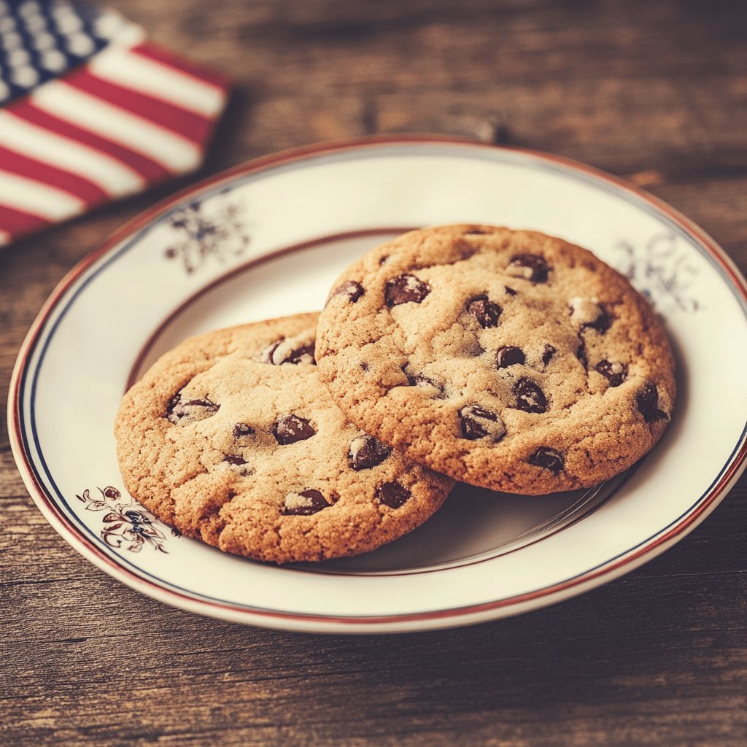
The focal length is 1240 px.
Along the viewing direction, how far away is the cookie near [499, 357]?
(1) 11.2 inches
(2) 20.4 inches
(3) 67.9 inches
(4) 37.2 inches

(1)

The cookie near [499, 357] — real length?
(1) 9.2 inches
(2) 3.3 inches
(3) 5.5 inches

(2)

